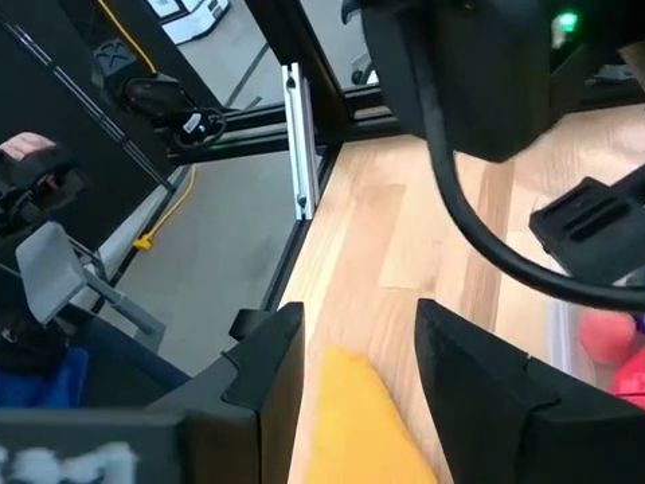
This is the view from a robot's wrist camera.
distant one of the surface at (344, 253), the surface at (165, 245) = the surface at (165, 245)
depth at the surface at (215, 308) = 159.7 cm
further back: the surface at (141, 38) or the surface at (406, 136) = the surface at (141, 38)
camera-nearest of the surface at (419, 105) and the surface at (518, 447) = the surface at (518, 447)
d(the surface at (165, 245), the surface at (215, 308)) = 56.4 cm
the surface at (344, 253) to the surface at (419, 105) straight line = 27.0 cm
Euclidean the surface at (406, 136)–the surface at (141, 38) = 205.8 cm
